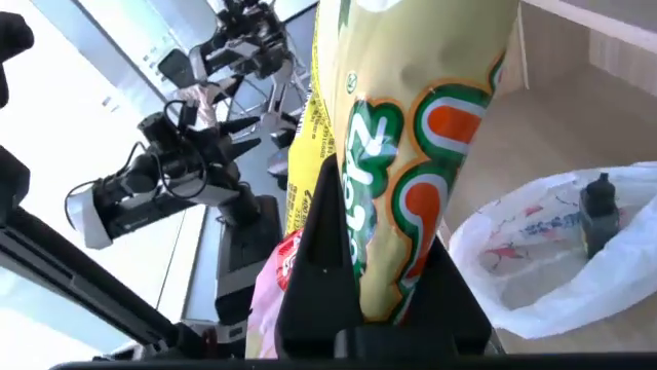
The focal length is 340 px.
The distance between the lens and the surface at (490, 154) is 730 millimeters.
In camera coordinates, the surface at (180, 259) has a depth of 2272 millimeters.
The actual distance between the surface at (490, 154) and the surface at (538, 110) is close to 151 millimeters.
